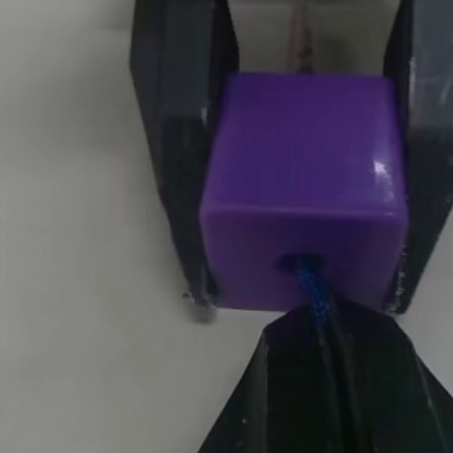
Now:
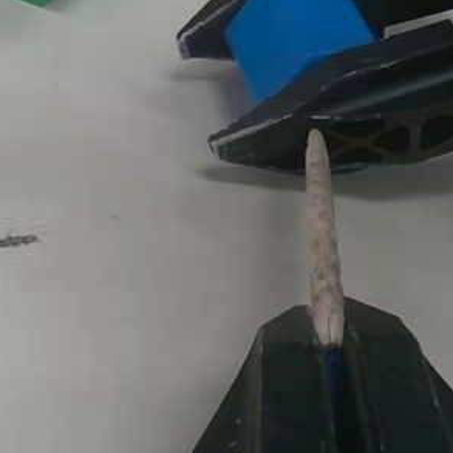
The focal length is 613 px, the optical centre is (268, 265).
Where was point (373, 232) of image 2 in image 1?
hidden
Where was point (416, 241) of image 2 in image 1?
hidden
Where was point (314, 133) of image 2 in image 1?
moved
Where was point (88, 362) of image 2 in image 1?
out of view
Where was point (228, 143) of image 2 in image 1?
moved
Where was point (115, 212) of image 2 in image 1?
out of view
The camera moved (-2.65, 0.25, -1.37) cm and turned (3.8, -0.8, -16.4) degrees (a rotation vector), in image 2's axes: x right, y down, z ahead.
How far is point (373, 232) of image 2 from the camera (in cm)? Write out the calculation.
Match in image 1: hidden, so can't triangulate
Depth ≈ 13.7 cm
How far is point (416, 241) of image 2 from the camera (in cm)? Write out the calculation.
Match in image 1: hidden, so can't triangulate
Depth ≈ 13.8 cm
